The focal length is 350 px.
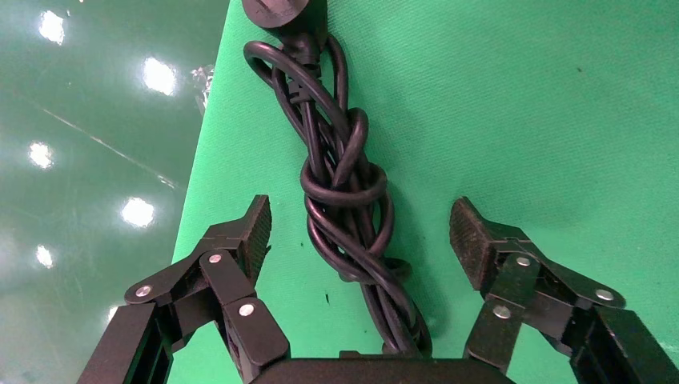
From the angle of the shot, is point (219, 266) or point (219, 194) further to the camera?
point (219, 194)

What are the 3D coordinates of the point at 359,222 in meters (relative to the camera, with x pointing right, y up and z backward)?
(0.009, -0.012, -0.161)

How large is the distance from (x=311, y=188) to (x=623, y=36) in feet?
0.429

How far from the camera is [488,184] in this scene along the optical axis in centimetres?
15.4

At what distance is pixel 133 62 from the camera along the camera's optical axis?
0.228 metres

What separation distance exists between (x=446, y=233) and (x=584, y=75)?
8.4 centimetres

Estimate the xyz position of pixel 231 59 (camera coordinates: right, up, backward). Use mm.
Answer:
(-60, 76, -193)

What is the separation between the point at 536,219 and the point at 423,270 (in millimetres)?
57

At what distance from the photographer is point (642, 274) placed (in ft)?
0.450

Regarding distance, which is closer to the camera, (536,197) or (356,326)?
(536,197)

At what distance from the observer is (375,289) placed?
167 mm

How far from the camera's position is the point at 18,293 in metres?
0.364

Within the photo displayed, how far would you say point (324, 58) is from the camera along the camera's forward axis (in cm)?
17.0

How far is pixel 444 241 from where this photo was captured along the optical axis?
167 mm

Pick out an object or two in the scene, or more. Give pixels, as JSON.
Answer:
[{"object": "cable", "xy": [345, 200]}]

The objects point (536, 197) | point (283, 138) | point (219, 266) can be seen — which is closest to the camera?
point (219, 266)

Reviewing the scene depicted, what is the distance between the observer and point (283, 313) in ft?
0.718

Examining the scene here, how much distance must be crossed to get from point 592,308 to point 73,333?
0.422m
